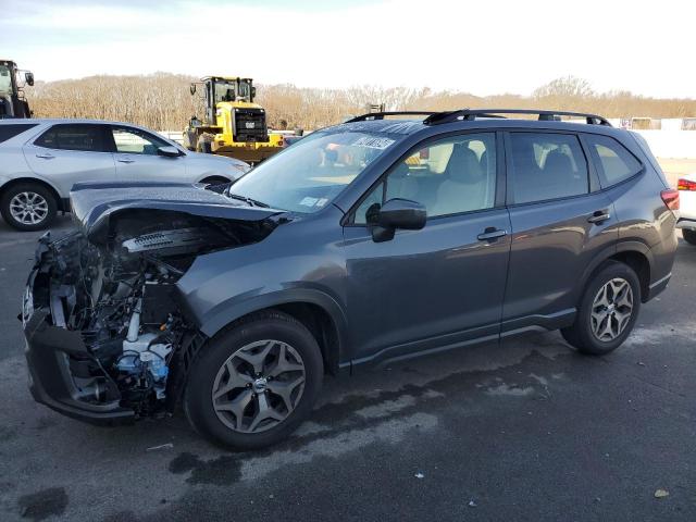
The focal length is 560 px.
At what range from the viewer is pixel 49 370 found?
8.95 feet

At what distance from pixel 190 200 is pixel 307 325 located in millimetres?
988

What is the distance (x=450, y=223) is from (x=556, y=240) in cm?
92

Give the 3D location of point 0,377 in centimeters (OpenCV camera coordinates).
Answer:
(-244, 82, 390)

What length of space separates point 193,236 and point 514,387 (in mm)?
2491

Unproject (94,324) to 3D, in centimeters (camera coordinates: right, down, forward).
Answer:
(-139, 35, 303)

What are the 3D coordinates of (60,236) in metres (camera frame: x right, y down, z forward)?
(-2.11, -0.18, 4.09)

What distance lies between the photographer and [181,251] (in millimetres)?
3143

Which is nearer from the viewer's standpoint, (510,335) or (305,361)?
(305,361)

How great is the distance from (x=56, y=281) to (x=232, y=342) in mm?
1454

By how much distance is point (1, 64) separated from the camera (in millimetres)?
18188

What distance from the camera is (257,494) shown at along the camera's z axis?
2.79 meters

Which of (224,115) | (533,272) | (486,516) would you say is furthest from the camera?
(224,115)

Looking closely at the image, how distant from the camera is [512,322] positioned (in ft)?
12.8

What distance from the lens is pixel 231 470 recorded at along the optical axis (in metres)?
2.98

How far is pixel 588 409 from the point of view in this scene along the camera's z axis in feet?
12.3

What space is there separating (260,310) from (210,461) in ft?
2.88

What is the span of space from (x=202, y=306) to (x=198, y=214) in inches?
18.4

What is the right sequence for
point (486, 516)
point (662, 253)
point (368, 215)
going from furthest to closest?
point (662, 253) → point (368, 215) → point (486, 516)

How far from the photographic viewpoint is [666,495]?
9.44 feet

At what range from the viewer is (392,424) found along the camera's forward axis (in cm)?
348

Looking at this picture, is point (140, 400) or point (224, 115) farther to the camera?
point (224, 115)

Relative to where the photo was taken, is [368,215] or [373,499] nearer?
[373,499]
